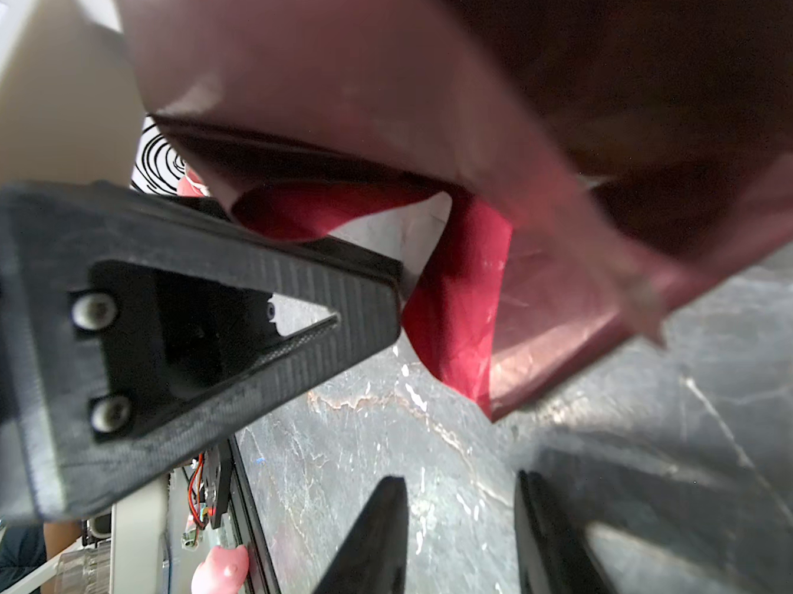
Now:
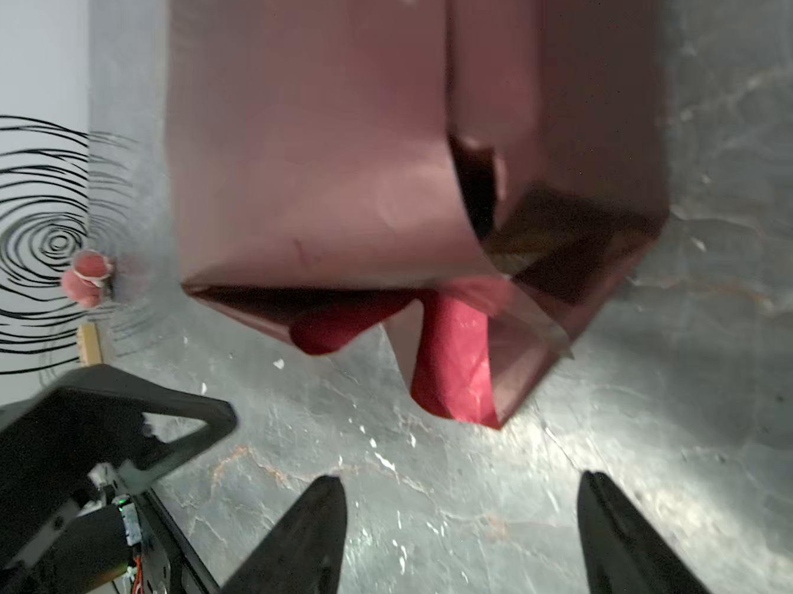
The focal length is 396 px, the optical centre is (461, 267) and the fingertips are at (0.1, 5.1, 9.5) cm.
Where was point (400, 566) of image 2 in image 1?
[417, 546]
